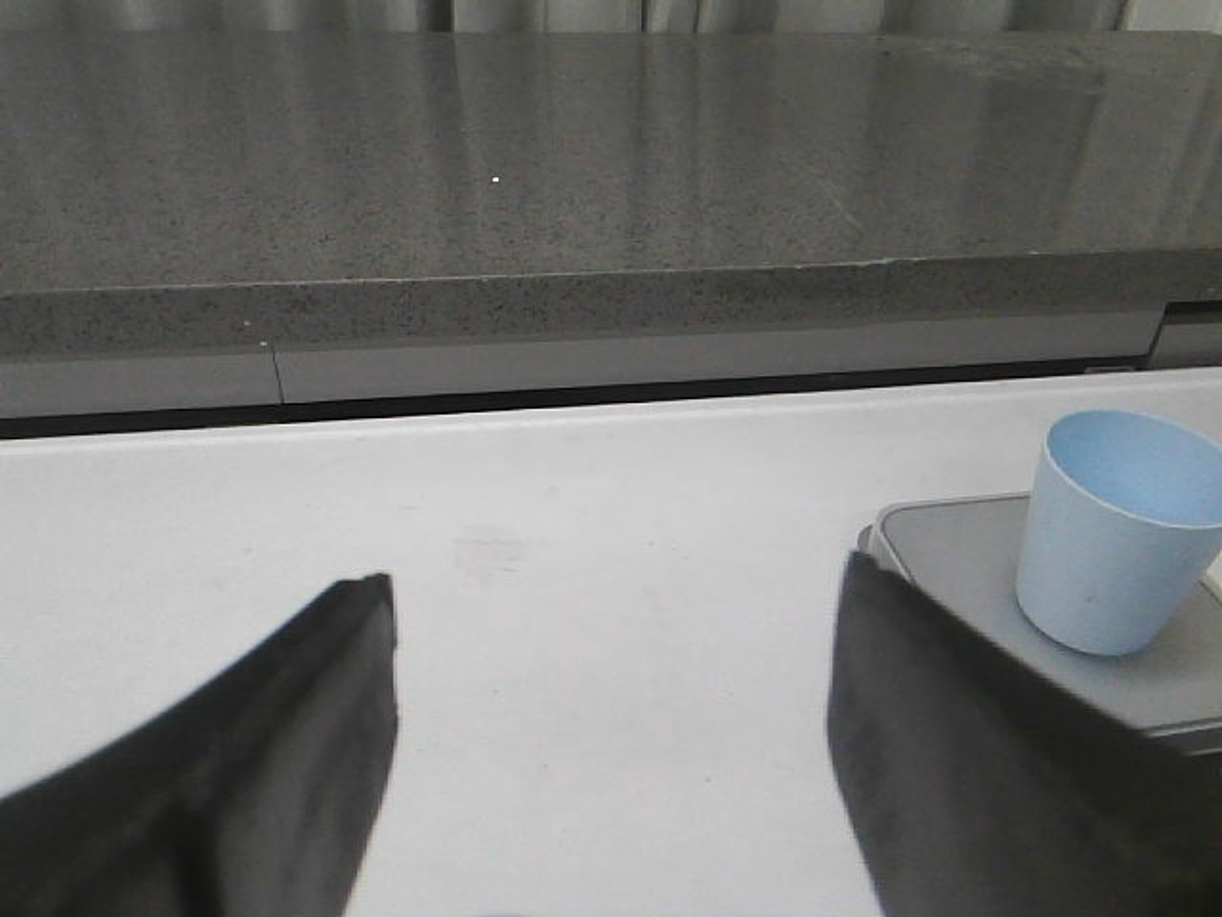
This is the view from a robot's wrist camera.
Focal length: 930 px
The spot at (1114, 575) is 9 cm above the table.
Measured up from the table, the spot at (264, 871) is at 26 cm.
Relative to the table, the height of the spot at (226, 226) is 10 cm.
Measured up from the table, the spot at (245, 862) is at 27 cm.
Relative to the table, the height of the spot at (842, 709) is 25 cm.
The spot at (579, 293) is 8 cm above the table.
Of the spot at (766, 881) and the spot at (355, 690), the spot at (766, 881) is lower.
